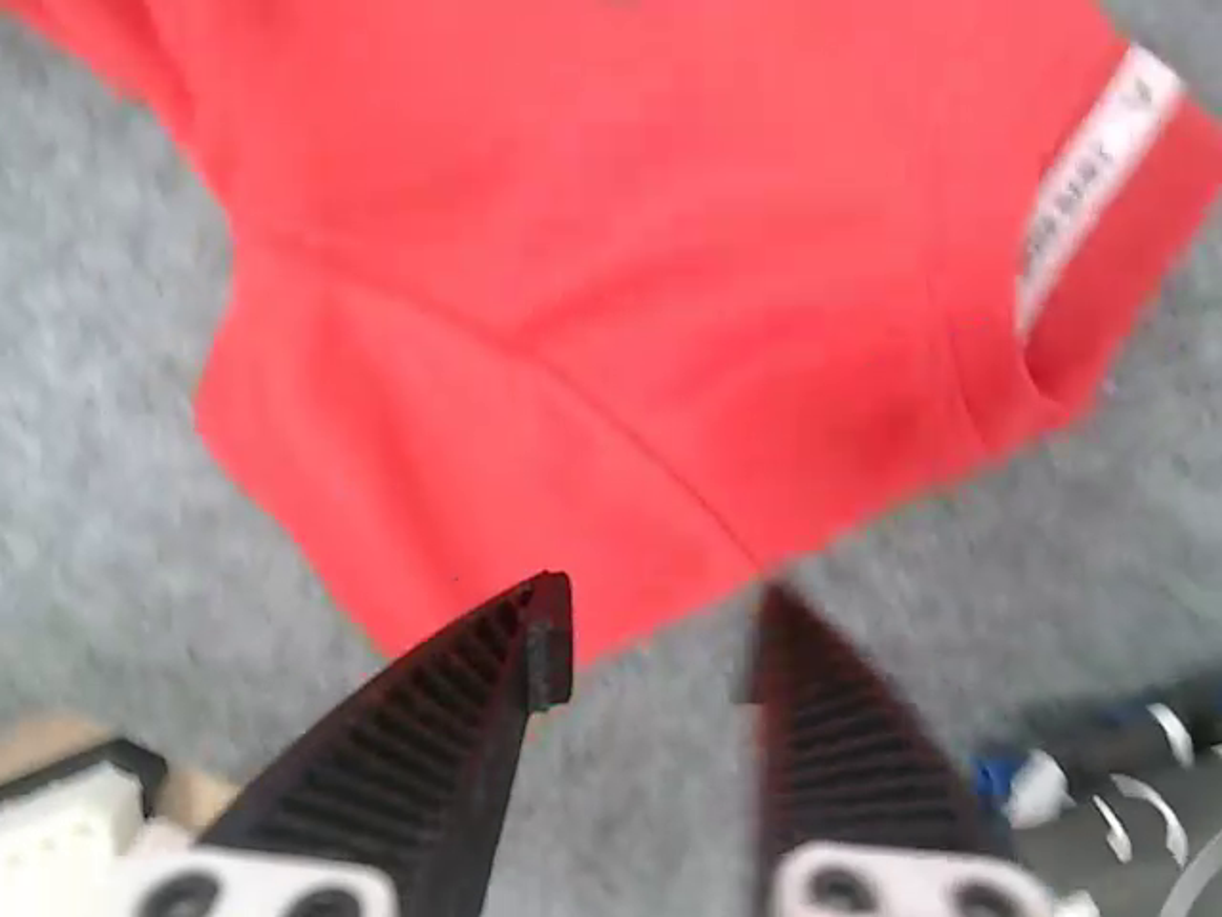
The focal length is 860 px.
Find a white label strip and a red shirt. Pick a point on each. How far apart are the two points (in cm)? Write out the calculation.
White label strip: pixel (1079, 182), depth ≈ 17.9 cm
Red shirt: pixel (632, 287), depth ≈ 19.4 cm
Gap across the image ≈ 9.4 cm
Depth gap = 19.4 − 17.9 = 1.5 cm
Straight-line distance = √(gap across the image² + depth gap²) = √(9.4² + 1.5²) = 9.5 cm
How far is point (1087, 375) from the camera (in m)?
0.19
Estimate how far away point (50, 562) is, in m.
0.21
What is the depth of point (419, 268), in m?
0.19
